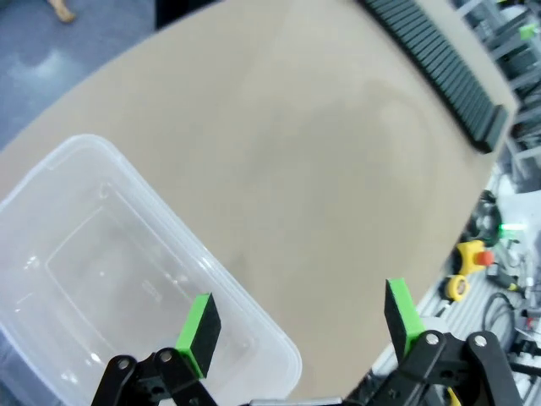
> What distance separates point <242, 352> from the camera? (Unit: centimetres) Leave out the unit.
36.3
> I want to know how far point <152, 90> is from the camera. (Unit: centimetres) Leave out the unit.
37.4
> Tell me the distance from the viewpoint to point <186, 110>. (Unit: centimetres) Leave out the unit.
38.5
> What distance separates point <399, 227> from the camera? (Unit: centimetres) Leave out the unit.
46.6
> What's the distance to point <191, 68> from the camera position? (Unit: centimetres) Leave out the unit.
39.5
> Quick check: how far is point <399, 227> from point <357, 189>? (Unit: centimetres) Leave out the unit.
9.8
